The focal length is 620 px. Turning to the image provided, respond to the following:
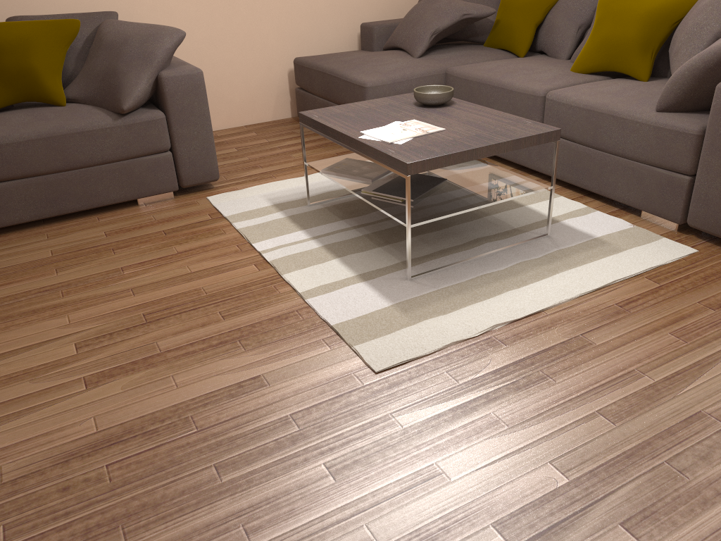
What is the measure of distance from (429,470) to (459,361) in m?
0.55

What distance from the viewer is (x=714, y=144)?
285cm

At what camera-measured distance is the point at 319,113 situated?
3.40m

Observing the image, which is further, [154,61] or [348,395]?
[154,61]

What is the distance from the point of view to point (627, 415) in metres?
2.00

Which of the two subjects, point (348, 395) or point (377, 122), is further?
point (377, 122)

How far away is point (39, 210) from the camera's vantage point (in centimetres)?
355

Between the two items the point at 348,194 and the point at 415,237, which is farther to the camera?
the point at 348,194

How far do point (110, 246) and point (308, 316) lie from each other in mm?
1358

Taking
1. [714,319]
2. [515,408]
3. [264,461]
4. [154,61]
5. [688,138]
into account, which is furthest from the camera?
[154,61]

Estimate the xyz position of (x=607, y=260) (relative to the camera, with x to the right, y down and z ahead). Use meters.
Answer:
(1.15, -0.05, 2.92)

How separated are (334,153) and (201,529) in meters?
3.34

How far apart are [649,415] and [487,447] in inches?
21.6

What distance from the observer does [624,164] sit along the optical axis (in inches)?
131

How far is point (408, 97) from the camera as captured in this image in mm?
3638

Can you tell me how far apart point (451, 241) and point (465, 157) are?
22.6 inches

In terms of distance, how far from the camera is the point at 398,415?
205cm

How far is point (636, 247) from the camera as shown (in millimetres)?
3026

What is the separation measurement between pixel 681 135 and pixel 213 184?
2.75 meters

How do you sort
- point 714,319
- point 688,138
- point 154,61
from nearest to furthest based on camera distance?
1. point 714,319
2. point 688,138
3. point 154,61

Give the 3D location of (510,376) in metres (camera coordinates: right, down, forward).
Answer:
(0.53, 0.37, 2.20)

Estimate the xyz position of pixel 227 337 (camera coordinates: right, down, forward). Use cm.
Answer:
(-53, 27, 250)

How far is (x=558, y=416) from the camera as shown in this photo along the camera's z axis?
201 centimetres
